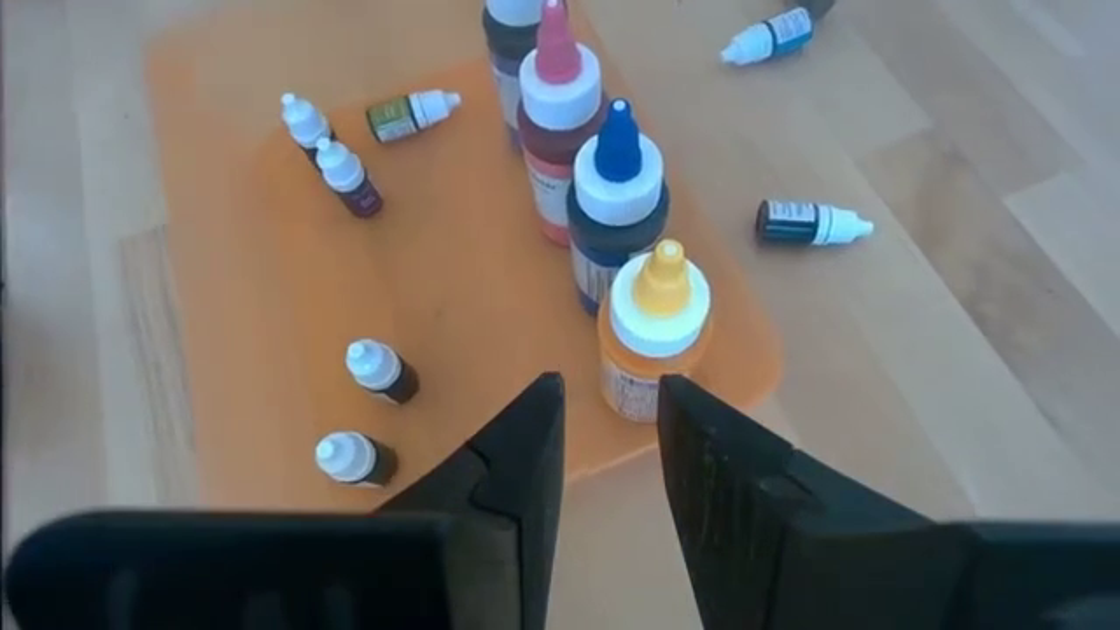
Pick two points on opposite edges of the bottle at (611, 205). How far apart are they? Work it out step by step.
Physical size ≈ 3.3 cm
Endpoints: (567, 210), (669, 200)
Size in the image = √((669 − 567)² + (210 − 200)²) = 102 px
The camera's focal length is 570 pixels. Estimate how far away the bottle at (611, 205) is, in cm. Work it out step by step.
Distance from the camera = focal length × physical size / size in the image = 570 × 3.3 / 102 = 18.4 cm
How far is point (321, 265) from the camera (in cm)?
28.0
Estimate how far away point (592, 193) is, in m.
0.172
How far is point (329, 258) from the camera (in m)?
0.281
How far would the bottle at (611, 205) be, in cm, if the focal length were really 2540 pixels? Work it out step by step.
Distance from the camera = focal length × physical size / size in the image = 2540 × 3.3 / 102 = 82.2 cm
